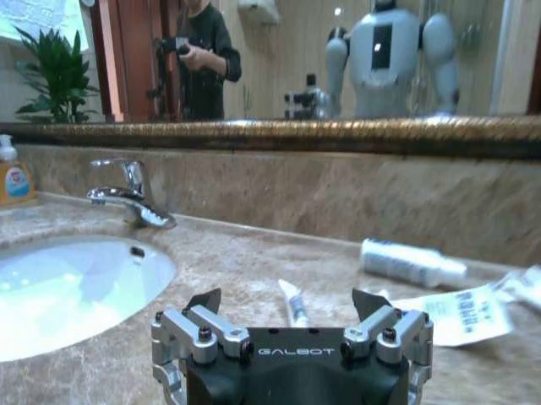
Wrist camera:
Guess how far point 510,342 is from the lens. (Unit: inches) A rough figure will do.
About 12 inches.
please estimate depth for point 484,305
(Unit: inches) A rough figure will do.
About 12 inches.
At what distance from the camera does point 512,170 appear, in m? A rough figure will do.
Close to 0.41 meters.
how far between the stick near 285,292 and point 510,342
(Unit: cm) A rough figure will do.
That's roughly 26 centimeters.
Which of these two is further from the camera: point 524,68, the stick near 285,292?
point 524,68
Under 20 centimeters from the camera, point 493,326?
No.
